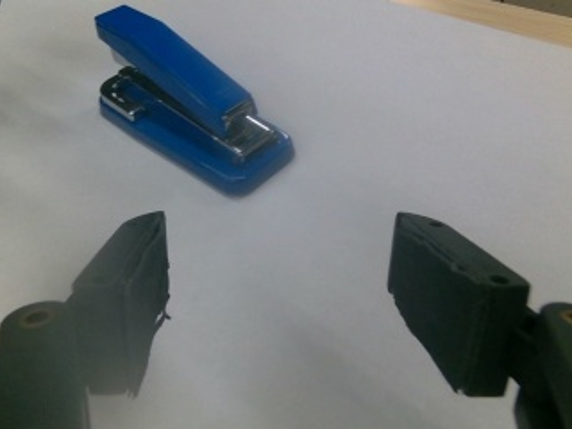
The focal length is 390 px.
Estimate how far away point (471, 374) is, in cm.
7.1
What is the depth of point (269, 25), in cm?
32.2
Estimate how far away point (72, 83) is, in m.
0.286
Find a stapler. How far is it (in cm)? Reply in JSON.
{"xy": [192, 99], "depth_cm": 19.3}
